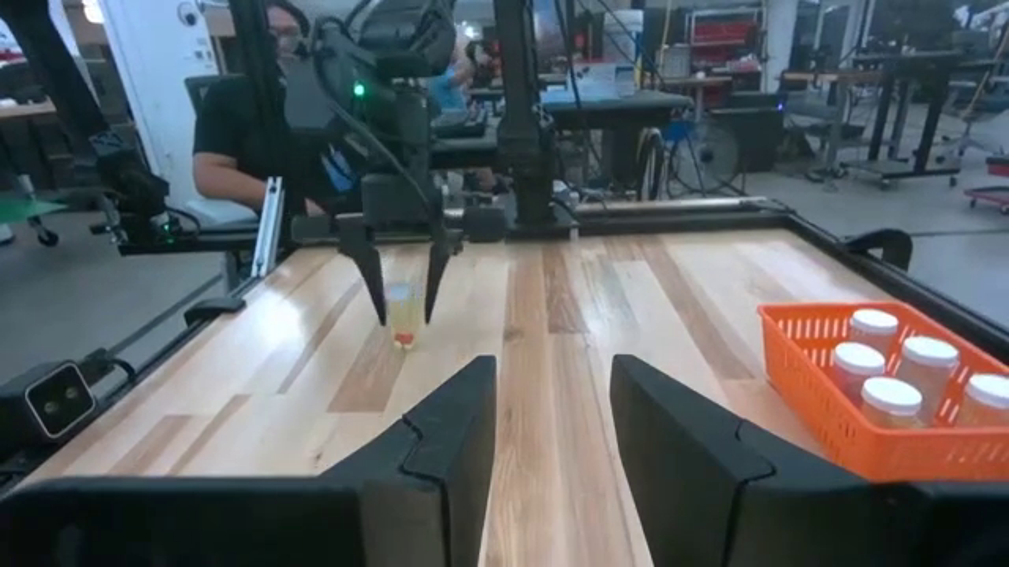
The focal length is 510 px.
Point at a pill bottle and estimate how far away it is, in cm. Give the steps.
Location: (891, 399)
Opposite edges: (892, 378), (892, 427)
Apparent size = 427 - 378 = 49 px
Real size ≈ 2.8 cm
Distance from the camera = focal length * real size / apparent size = 510 * 2.8 / 49 = 29.1 cm
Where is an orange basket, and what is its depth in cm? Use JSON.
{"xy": [937, 454], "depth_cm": 26.8}
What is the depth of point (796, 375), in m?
0.353
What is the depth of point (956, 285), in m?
2.193
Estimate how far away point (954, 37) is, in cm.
324.2
